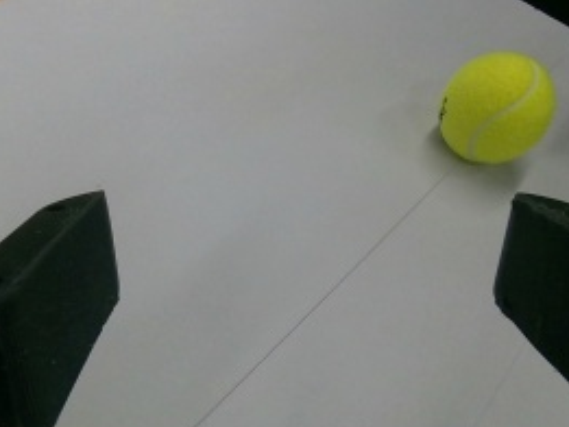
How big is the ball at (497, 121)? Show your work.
Physical size: about 6.5 cm
Opposite edges: (497, 51), (497, 162)
Size in pixels = 162 - 51 = 111 px
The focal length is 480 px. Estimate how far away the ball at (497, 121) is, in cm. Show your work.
Depth = focal length * physical size / size in pixels = 480 * 6.5 / 111 = 28.1 cm
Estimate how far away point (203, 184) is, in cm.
26.3
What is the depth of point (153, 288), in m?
0.223
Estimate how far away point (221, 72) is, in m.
0.318
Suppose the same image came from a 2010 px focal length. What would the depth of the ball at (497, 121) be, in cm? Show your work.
Depth = focal length * physical size / size in pixels = 2010 * 6.5 / 111 = 117.7 cm
